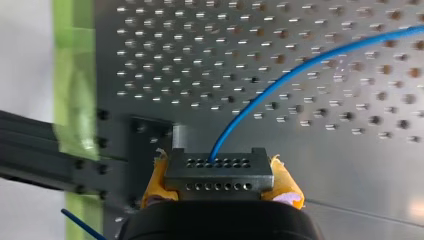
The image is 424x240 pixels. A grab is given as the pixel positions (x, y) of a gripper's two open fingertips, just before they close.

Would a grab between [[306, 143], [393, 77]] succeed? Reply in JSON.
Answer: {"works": false, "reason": "misses"}

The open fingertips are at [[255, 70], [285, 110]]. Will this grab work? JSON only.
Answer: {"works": true}

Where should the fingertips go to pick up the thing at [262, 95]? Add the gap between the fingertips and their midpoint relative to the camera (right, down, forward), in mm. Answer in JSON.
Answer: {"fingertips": [[280, 59], [301, 90]], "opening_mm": 26, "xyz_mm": [54, -37, 208]}

